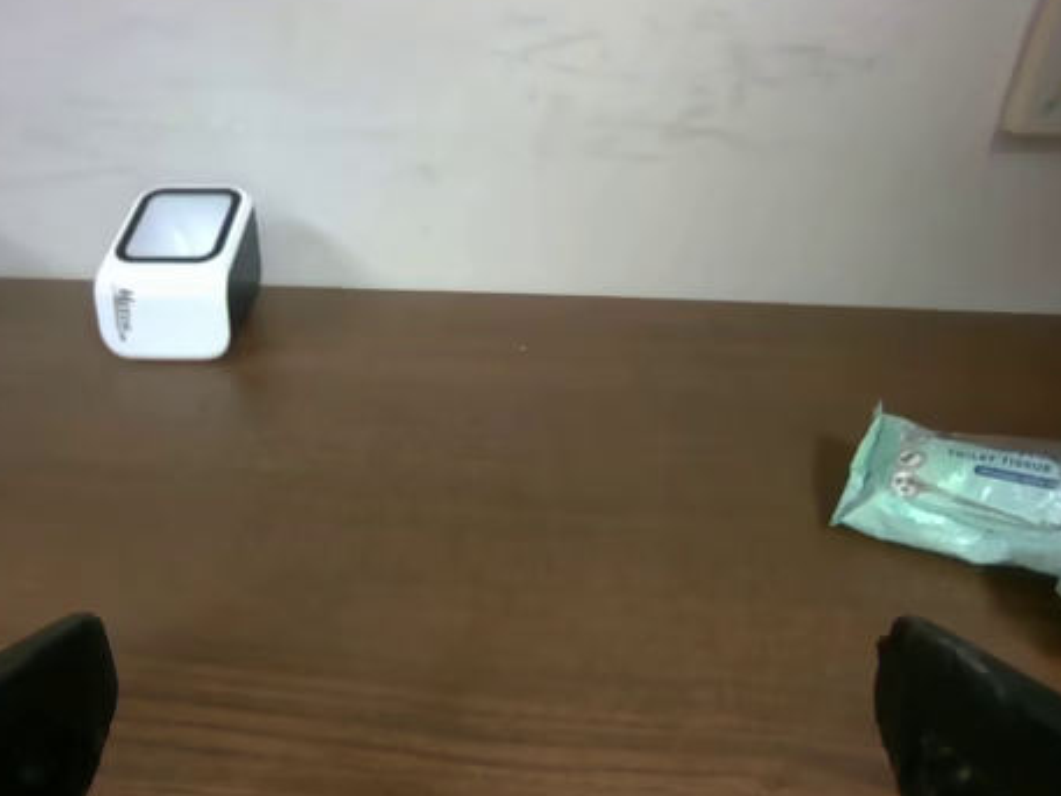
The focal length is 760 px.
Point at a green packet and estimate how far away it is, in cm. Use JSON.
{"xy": [980, 499], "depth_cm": 34.3}
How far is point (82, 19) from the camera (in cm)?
55.2
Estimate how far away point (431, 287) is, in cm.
63.4
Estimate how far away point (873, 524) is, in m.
0.360
